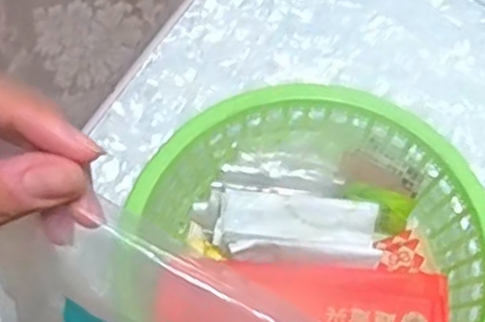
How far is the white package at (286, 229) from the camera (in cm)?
64.8
